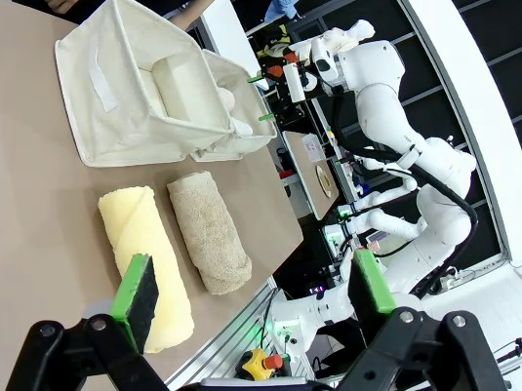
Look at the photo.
Grasp planning: width of the beige terry-cloth towel at [218, 254]? Use a full sentence.
The beige terry-cloth towel at [218, 254] is roughly 8.8 centimetres across.

Who's farther from the camera here, the beige terry-cloth towel at [218, 254] or the yellow towel at [134, 224]? Use a full sentence.
Of the two, the beige terry-cloth towel at [218, 254] and the yellow towel at [134, 224], the farther is the beige terry-cloth towel.

Work out how far the yellow towel at [134, 224] is from the beige terry-cloth towel at [218, 254]. Use a full sentence.
The yellow towel at [134, 224] and the beige terry-cloth towel at [218, 254] are 18.4 centimetres apart.

